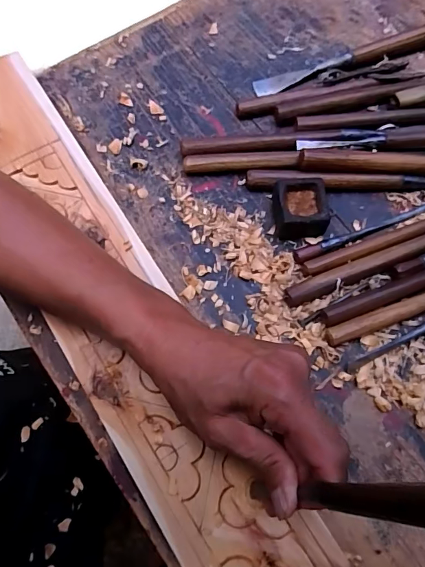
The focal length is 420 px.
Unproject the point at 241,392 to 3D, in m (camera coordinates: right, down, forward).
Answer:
(0.017, 0.062, 0.227)

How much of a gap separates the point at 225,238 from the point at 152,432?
0.186 meters

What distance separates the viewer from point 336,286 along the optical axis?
356 mm

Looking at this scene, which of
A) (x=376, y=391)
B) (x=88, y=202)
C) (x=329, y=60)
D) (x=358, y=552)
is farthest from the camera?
(x=329, y=60)

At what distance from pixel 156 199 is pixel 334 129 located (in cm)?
19.0

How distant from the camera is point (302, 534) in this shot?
0.890 ft

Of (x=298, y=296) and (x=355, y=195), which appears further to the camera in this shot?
(x=355, y=195)

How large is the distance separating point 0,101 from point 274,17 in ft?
1.012

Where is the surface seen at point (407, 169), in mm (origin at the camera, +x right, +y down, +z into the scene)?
(188, -106, 397)

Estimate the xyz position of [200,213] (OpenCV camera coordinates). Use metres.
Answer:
(-0.009, -0.063, 0.402)

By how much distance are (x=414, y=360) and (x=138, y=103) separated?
0.371 meters

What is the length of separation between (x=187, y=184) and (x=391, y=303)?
22.0 centimetres

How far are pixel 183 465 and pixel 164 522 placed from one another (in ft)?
0.137

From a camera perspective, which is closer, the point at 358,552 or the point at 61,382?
the point at 358,552

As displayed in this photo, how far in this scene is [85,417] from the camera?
335mm

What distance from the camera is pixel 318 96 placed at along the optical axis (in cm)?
44.0

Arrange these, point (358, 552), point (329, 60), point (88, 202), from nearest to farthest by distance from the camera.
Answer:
point (358, 552)
point (88, 202)
point (329, 60)

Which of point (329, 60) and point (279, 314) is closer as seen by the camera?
point (279, 314)

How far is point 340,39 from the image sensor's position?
1.579 feet

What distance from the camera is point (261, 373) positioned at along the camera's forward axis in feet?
0.740

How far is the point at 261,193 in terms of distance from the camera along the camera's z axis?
41.2 cm

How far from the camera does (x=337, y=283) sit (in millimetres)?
355

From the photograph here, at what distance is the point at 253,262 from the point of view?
38.1 cm
